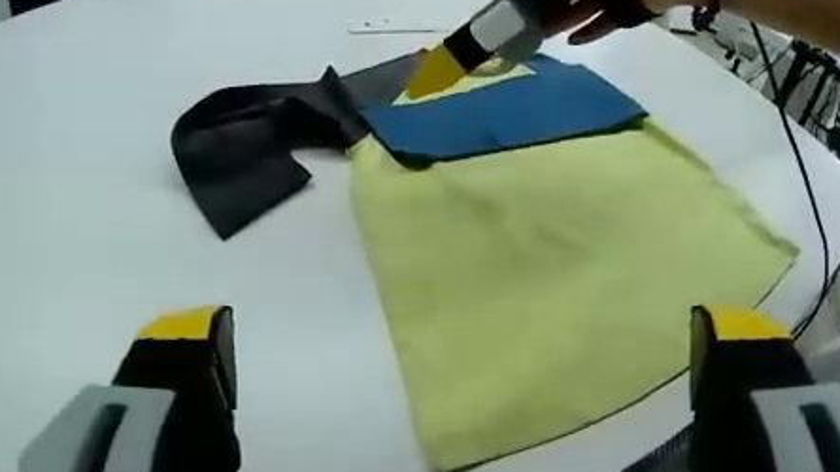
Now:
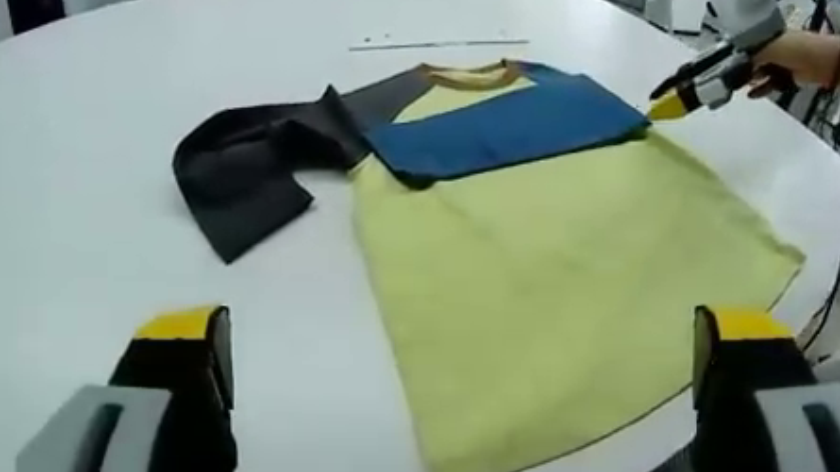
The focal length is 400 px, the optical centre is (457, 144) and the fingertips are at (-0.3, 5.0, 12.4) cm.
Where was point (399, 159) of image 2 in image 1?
[397, 140]
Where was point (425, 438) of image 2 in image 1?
[421, 418]
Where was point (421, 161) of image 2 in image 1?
[420, 142]
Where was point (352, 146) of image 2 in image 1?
[350, 125]
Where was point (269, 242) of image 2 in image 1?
[266, 218]
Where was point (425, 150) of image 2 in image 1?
[424, 131]
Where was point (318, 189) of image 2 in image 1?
[315, 167]
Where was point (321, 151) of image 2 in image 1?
[319, 130]
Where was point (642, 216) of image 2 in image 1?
[638, 203]
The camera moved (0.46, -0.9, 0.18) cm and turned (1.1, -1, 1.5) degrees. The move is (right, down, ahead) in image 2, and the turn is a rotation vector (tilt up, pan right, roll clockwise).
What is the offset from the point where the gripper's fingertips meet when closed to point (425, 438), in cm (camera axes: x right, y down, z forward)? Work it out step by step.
Match in image 1: (421, 418)
Lens distortion: too large to triangulate
Estimated depth ~ 16.6 cm
Right of the camera ~ -1.7 cm
Down from the camera ~ 15.4 cm
Offset = (right, down, depth) - fingertips = (-1.7, 15.4, 16.6) - (-0.3, 5.0, 12.4) = (-1.4, 10.4, 4.2) cm
Between the fingers? no
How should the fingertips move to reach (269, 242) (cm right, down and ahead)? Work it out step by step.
Match in image 1: (266, 218)
Lens distortion: too large to triangulate
Estimated depth ~ 26.3 cm
Right of the camera ~ -13.8 cm
Down from the camera ~ 7.2 cm
Offset = (right, down, depth) - fingertips = (-13.8, 7.2, 26.3) - (-0.3, 5.0, 12.4) = (-13.5, 2.2, 13.9) cm
Between the fingers? no
